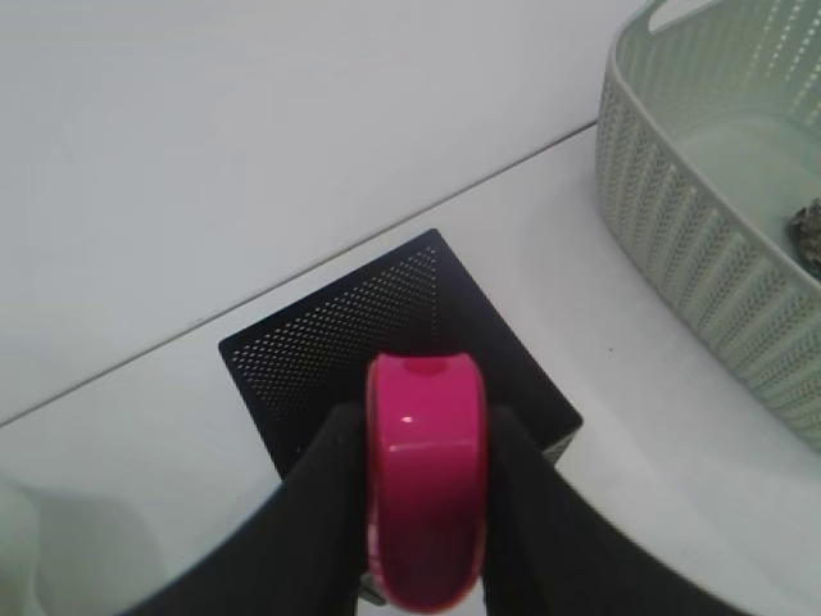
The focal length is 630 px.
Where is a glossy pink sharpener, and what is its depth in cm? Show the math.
Location: (427, 493)
Opposite edges: (366, 482), (487, 484)
Size in pixels = sqrt((487 - 366)**2 + (484 - 482)**2) = 121 px
Physical size ~ 2.0 cm
Distance = focal length * physical size / size in pixels = 630 * 2.0 / 121 = 10.4 cm
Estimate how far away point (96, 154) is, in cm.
34.5
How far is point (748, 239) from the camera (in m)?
0.205
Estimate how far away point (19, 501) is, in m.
0.209
